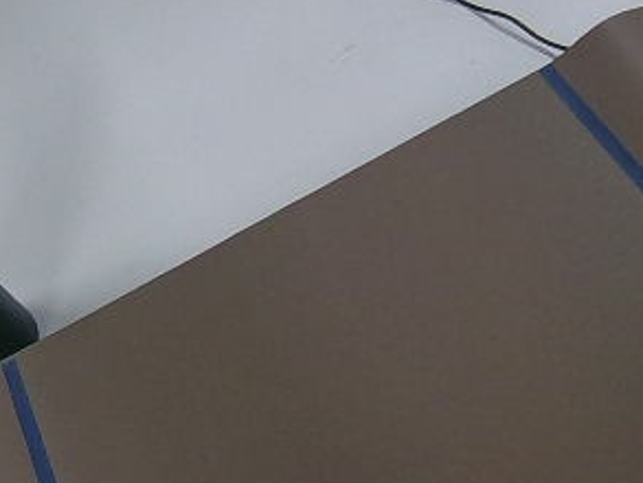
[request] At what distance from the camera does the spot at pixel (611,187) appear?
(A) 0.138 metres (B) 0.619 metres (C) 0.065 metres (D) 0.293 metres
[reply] B
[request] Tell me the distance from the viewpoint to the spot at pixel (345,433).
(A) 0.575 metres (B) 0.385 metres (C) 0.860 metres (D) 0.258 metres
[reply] A
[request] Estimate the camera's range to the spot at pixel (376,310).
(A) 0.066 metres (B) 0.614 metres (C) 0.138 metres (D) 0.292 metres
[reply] B
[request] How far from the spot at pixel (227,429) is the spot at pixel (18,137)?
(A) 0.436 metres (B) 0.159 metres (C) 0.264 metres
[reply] A
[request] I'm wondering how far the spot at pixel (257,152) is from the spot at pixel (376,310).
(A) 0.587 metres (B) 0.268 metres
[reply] B
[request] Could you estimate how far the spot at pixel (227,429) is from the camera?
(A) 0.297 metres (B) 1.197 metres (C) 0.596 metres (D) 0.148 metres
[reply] C
